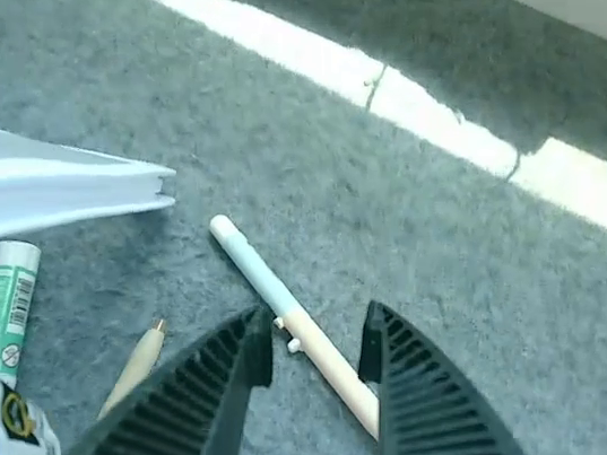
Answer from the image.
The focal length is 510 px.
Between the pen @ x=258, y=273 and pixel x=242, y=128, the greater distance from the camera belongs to pixel x=242, y=128.
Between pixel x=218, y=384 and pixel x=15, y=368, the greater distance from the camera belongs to pixel x=15, y=368.
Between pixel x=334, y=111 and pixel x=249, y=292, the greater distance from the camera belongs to pixel x=334, y=111.
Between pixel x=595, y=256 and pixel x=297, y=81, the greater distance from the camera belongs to pixel x=297, y=81.
